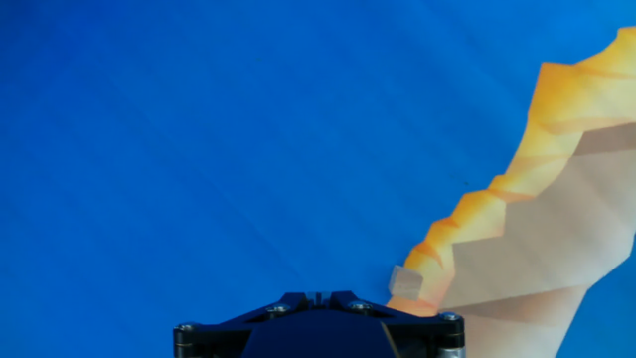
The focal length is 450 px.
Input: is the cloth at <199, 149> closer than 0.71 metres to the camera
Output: Yes
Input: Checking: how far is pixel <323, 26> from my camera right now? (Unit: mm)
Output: Roughly 342 millimetres from the viewpoint.
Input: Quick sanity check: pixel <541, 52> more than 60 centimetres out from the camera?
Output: No
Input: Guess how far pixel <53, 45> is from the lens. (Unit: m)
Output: About 0.344 metres.
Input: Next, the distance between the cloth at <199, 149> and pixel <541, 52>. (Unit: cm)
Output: Roughly 27.1 centimetres in a straight line.
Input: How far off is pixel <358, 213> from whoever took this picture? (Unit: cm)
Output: Close to 35.1 centimetres.
